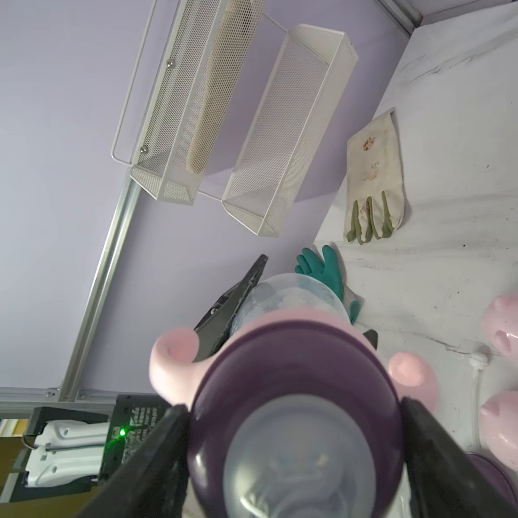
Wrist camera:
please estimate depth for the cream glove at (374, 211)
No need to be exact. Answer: 21 inches.
